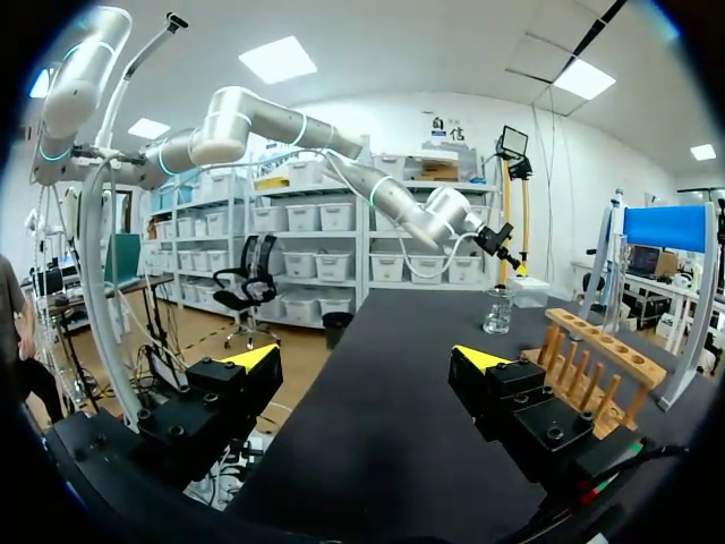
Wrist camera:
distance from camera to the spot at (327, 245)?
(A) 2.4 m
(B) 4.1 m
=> A
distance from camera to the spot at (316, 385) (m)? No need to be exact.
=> 0.3 m.
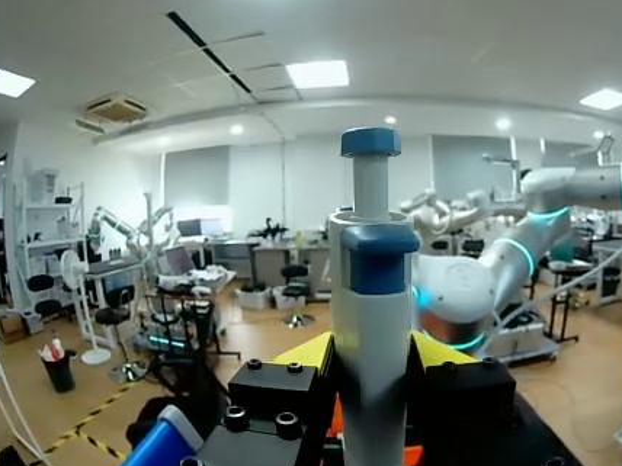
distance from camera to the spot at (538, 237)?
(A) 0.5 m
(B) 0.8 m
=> A
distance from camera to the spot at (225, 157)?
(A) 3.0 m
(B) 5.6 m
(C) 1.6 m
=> B
